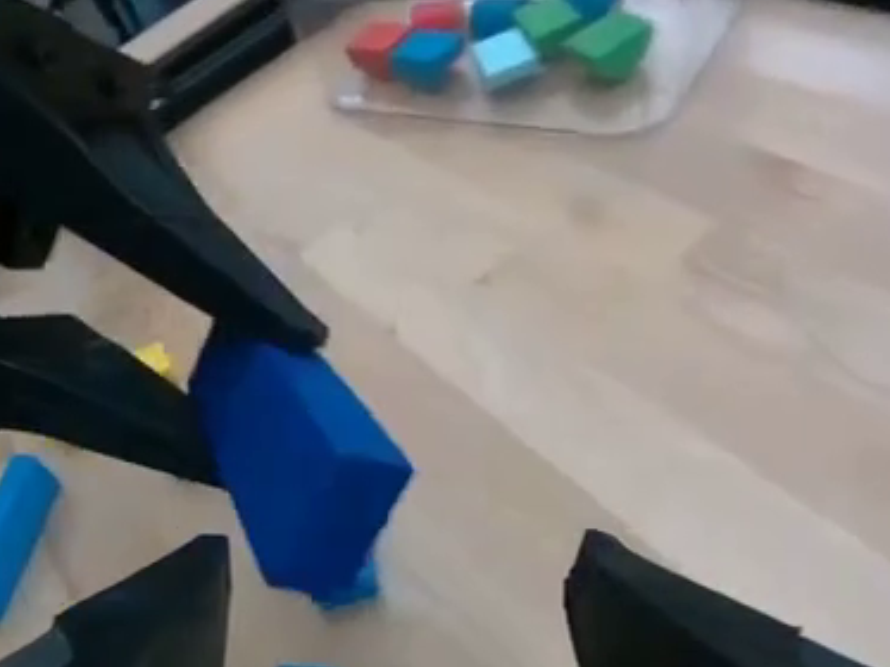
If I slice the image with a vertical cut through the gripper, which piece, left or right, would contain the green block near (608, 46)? right
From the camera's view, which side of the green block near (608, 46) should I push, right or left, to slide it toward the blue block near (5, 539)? right
